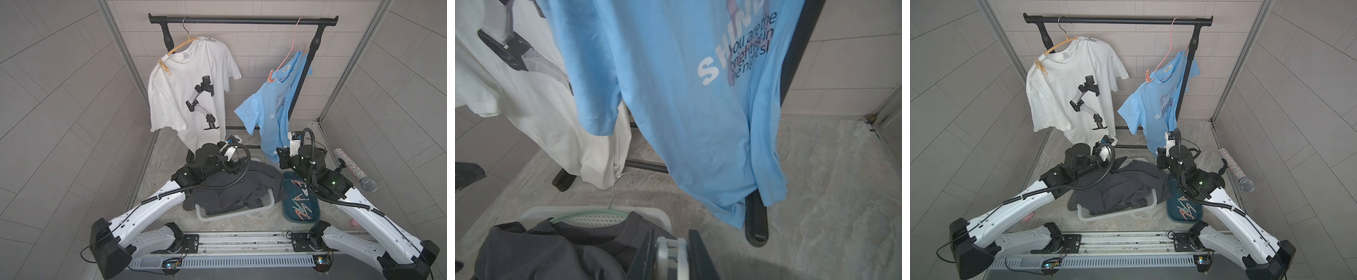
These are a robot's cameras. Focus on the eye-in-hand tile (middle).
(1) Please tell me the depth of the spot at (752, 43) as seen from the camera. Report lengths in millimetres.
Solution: I'd estimate 247 millimetres.
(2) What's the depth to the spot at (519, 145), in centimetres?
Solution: 64 centimetres, roughly.
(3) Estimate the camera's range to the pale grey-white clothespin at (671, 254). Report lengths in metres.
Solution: That's 0.07 metres.
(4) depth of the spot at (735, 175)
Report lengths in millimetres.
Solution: Roughly 348 millimetres.
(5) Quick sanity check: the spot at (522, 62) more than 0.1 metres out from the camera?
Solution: yep
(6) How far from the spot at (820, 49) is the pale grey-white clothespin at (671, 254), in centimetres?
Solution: Somewhere around 58 centimetres.
